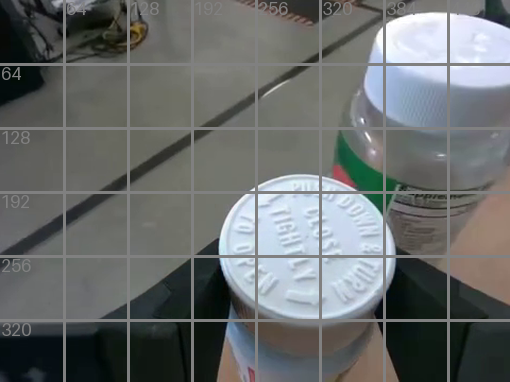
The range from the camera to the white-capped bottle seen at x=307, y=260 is 0.07 m.
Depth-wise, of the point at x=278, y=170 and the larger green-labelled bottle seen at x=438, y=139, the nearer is the larger green-labelled bottle seen at x=438, y=139.
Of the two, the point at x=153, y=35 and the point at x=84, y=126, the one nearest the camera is the point at x=84, y=126.
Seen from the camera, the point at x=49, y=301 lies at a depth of 1.21 m.
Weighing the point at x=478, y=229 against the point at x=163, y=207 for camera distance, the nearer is the point at x=478, y=229.
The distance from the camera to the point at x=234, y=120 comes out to 1.83 m.
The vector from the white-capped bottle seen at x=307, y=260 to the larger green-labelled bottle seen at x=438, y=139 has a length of 0.06 m.
